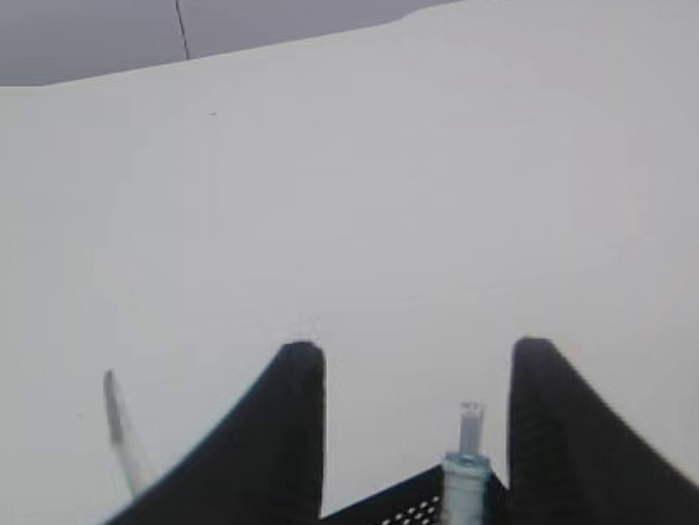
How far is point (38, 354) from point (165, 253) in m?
0.090

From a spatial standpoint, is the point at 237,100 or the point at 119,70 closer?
the point at 237,100

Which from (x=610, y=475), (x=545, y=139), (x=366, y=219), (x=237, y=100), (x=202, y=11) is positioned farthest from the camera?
(x=202, y=11)

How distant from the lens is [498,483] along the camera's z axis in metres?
0.190

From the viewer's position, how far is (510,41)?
71.3 centimetres

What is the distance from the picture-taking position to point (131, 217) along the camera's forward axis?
20.21 inches

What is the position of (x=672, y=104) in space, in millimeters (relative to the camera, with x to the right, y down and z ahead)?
(231, -113, 578)

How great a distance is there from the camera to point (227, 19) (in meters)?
0.809

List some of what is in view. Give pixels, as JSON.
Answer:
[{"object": "grey pen", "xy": [454, 520]}]

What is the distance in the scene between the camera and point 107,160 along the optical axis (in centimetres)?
58.2

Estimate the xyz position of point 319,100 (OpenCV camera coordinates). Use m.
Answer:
(-0.024, -0.125, 0.638)

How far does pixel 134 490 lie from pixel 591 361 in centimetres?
19.7

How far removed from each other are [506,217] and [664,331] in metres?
0.122

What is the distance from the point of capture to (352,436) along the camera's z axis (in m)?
0.349

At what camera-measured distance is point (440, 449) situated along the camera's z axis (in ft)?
1.108

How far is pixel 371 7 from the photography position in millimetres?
851

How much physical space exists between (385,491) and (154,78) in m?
0.580

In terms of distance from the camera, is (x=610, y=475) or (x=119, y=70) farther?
(x=119, y=70)
